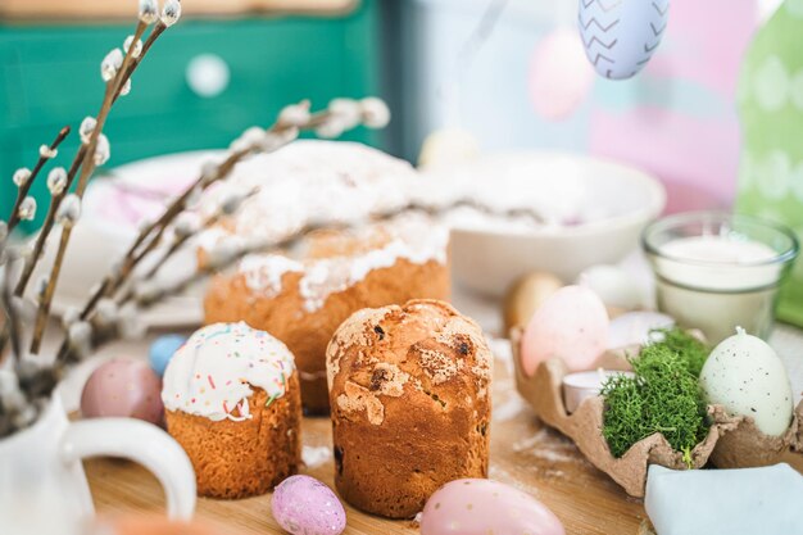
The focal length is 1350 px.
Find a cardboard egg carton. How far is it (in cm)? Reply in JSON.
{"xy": [654, 447], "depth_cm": 64.6}
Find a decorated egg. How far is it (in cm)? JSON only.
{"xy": [749, 382], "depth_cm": 65.5}
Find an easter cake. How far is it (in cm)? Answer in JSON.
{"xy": [325, 257], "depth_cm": 74.9}
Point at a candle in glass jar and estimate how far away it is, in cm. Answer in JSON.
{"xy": [718, 270], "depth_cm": 76.5}
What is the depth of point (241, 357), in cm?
66.9
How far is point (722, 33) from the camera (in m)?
0.905
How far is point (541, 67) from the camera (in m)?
0.969
